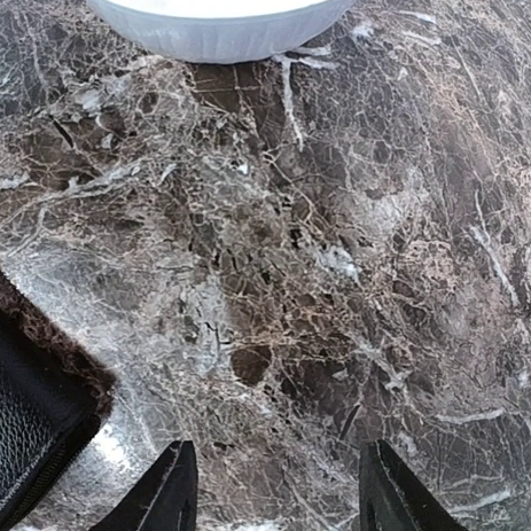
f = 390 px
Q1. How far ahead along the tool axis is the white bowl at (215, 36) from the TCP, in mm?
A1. 62 mm.

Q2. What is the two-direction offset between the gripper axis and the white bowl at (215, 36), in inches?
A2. Left 0.8 in / up 4.1 in.

